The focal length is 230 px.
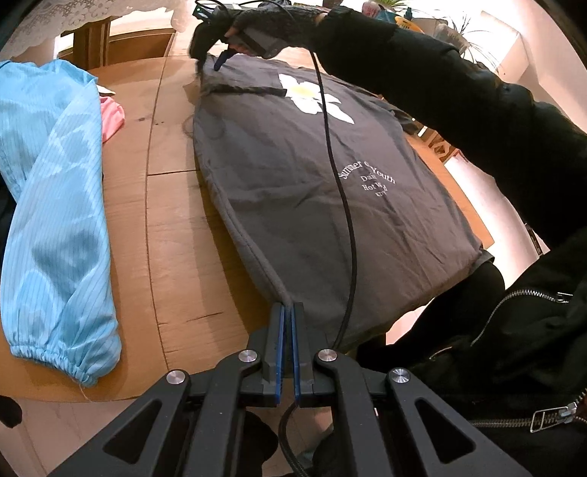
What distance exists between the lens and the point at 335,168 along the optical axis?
0.962 feet

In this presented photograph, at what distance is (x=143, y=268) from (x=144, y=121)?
0.230 metres

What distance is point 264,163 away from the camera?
0.861 ft

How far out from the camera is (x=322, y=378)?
6.8 centimetres

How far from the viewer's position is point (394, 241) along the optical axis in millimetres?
264

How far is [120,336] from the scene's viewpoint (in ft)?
0.421

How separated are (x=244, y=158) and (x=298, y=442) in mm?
667

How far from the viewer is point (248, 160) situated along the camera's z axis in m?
0.257

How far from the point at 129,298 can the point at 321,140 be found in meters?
0.317

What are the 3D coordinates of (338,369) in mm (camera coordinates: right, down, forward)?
(15, 43, 68)

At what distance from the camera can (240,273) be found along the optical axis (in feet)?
0.638

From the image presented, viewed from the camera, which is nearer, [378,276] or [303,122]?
[378,276]

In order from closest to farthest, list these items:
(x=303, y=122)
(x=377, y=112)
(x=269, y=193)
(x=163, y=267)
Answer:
(x=163, y=267) → (x=269, y=193) → (x=303, y=122) → (x=377, y=112)

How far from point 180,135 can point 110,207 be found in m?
0.137

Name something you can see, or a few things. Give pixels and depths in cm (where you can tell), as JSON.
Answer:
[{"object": "dark grey T-shirt", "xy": [300, 188], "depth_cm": 25.6}, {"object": "white flower graphic", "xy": [311, 97], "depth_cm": 42.8}, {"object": "black cable", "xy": [345, 203]}, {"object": "light blue striped garment", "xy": [52, 203]}]

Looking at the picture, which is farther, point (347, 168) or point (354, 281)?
point (347, 168)

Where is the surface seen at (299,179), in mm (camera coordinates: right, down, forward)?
(7, -68, 264)

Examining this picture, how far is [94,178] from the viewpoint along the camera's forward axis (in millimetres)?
145
